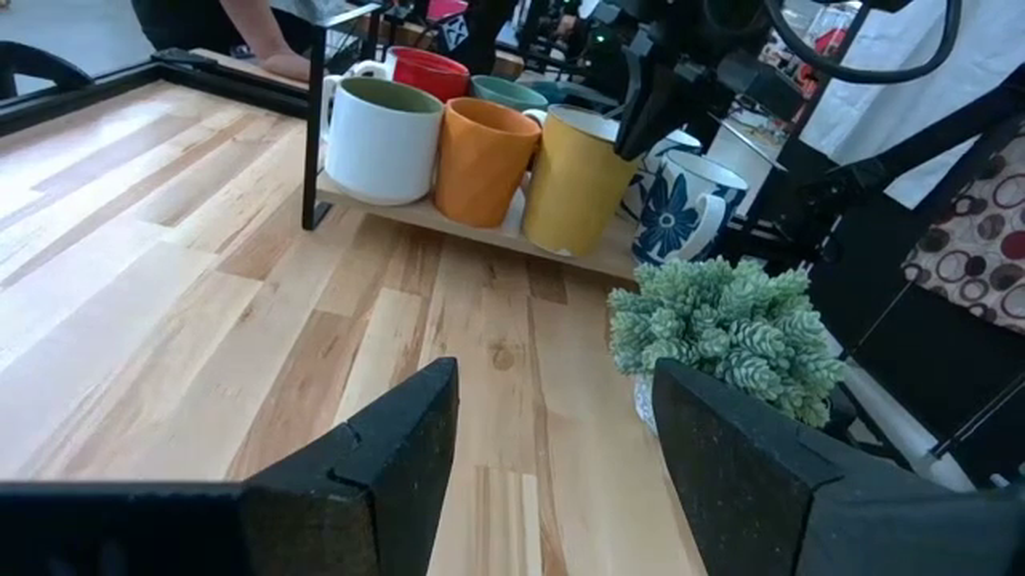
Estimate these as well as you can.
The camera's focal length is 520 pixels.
Prompt: For a two-finger grasp, how wide is the orange mug seen at [489, 135]?
[a] 16.6 centimetres
[b] 7.6 centimetres
Response: [b]

Prompt: Need to know how long the orange mug seen at [489, 135] is before moving on.
[a] 12.1 centimetres
[b] 22.3 centimetres
Response: [a]

Prompt: Find the distance between the yellow mug seen at [582, 175] and the camera.
[a] 21.4 centimetres
[b] 46.4 centimetres
Response: [b]

Prompt: What is the distance between the camera and the blue-flowered mug seen at [695, 194]?
[a] 47.2 centimetres
[b] 22.0 centimetres
Response: [a]

